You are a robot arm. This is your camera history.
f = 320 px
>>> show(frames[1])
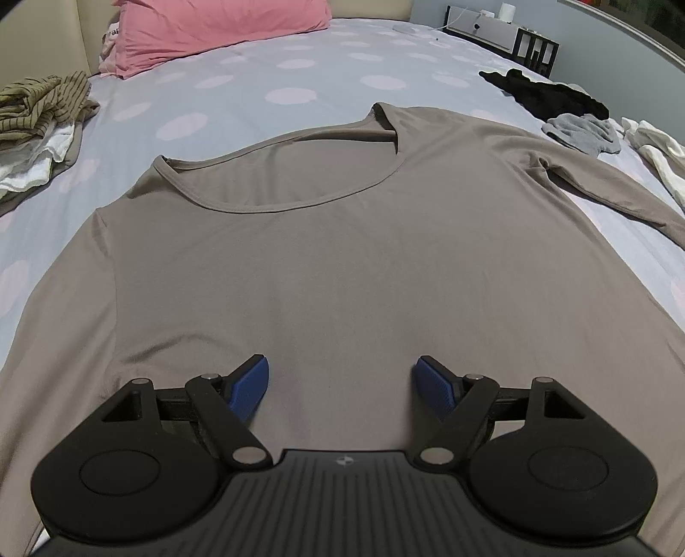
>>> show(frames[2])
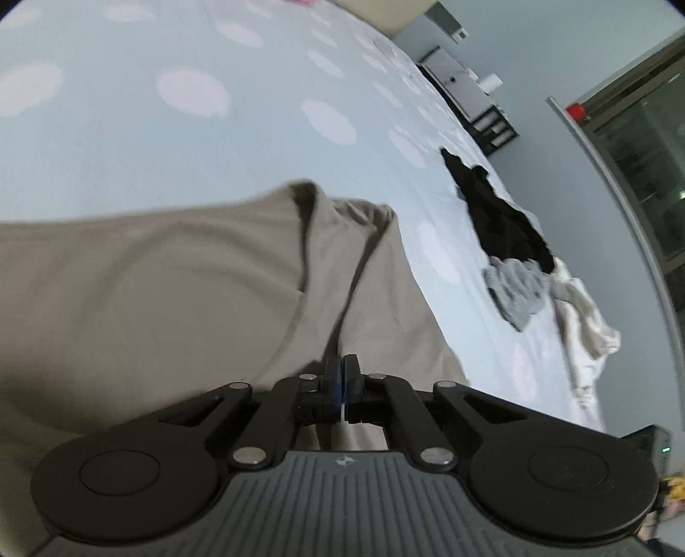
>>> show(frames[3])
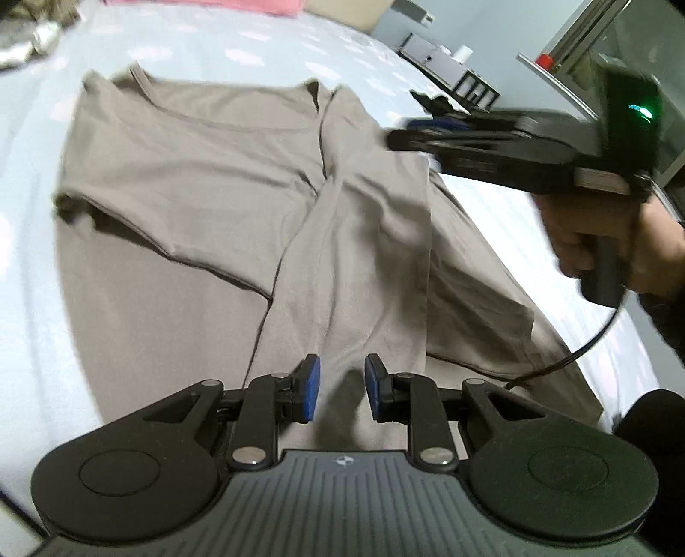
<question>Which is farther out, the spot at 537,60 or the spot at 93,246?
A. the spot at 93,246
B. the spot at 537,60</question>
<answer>B</answer>
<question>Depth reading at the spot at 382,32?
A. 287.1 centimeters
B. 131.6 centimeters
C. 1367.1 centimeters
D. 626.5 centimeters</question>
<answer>B</answer>
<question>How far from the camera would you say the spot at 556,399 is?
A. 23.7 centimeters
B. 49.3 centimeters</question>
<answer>A</answer>
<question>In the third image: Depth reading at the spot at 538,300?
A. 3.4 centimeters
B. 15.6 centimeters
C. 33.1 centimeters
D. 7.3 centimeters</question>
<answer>C</answer>
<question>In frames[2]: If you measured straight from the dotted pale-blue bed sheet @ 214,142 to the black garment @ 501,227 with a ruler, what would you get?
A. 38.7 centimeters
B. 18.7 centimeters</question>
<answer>A</answer>
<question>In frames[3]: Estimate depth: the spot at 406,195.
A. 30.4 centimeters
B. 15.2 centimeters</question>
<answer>A</answer>
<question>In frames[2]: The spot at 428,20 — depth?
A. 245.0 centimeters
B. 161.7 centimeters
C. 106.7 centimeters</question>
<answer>C</answer>
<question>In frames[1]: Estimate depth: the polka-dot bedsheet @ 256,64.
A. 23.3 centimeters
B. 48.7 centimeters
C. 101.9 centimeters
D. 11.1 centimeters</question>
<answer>B</answer>
